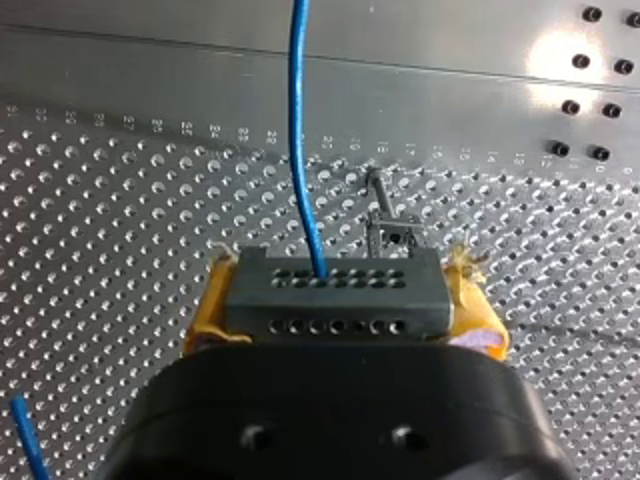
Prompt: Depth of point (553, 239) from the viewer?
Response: The distance from the camera to point (553, 239) is 47.6cm.

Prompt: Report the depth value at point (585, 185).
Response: The range from the camera to point (585, 185) is 46.0cm.

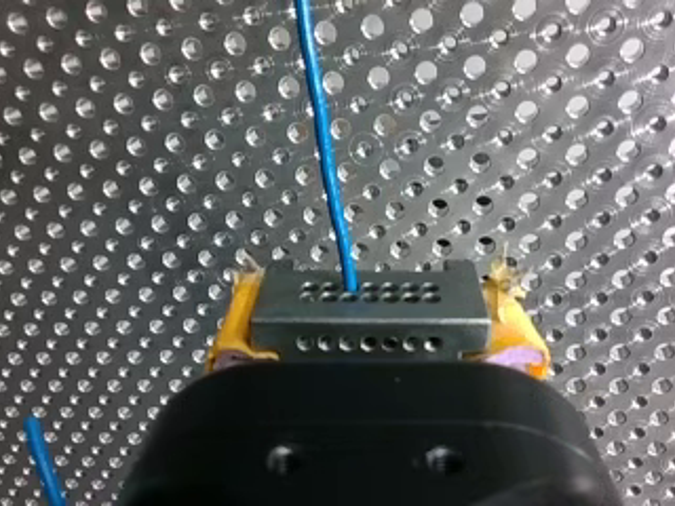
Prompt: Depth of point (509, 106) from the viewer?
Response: The distance from the camera to point (509, 106) is 26.2cm.

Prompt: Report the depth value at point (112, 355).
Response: The range from the camera to point (112, 355) is 37.0cm.

